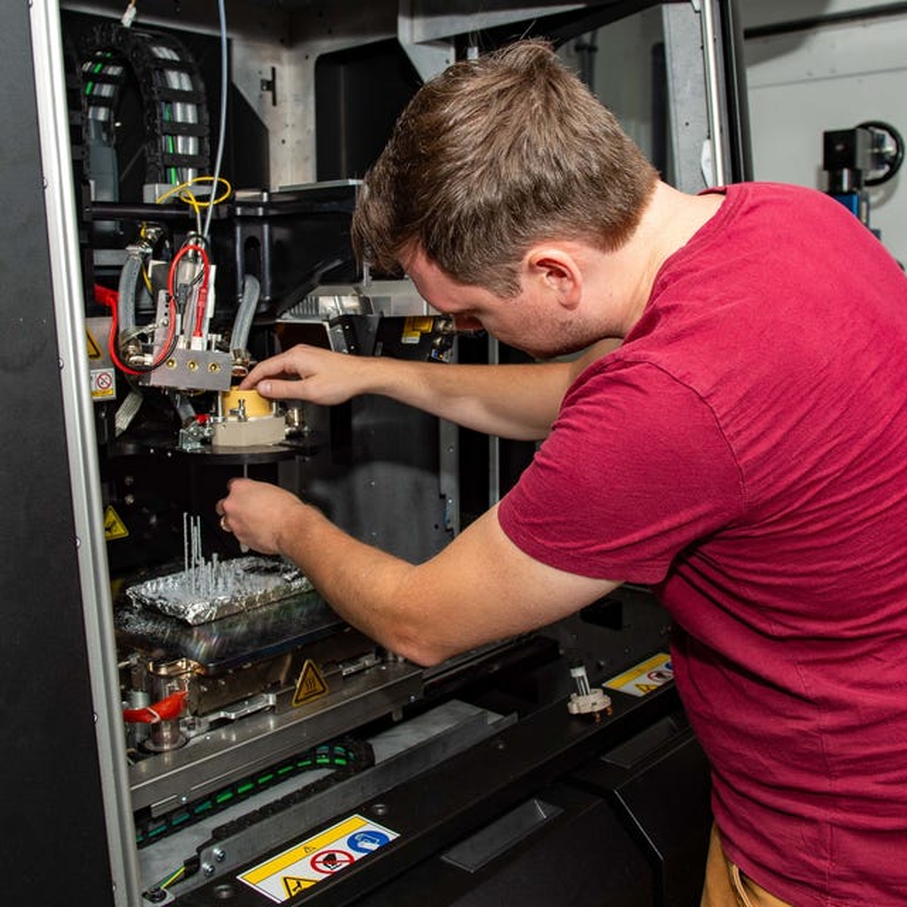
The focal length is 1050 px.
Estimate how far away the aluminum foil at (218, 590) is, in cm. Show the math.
Opposite edges: (136, 607), (288, 562)
Physical span ≈ 27.0 cm
Span in pixels = √((288 - 136)² + (607 - 562)²) = 159 px
Distance from the camera = focal length · physical span / span in pixels = 1050 · 27.0 / 159 = 178.3 cm
